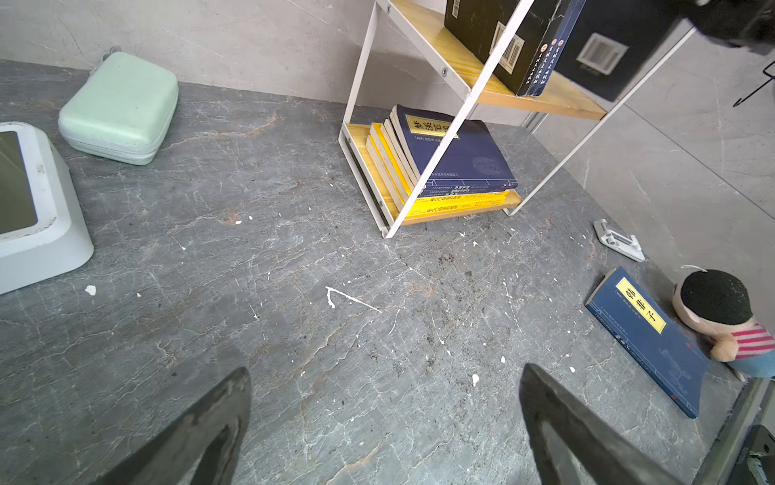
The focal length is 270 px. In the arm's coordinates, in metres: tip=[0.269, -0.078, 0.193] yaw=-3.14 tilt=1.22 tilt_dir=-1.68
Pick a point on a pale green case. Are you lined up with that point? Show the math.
Pale green case: pixel (117, 115)
Where the gripper would land if it went straight down: (317, 450)
Error right in the picture: about -0.265 m
Error up in the picture: about 0.258 m
Picture right, in the arm's axes = (cos(yaw), sin(yaw)) = (cos(-3.14), sin(-3.14)) = (-1.000, -0.002)
Picture up, in the arm's axes = (-sin(yaw), cos(yaw)) = (0.002, -1.000)
Move = error right * picture right + error up * picture up = -0.265 * (-1.000, -0.002) + 0.258 * (0.002, -1.000) = (0.266, -0.257) m
Goal = tip + move = (0.269, -0.078) + (0.266, -0.257) = (0.535, -0.335) m
Length of the move = sqrt(0.266^2 + (-0.257)^2) = 0.370 m
Lined up (within 0.02 m)? 0.370 >= 0.02, so no
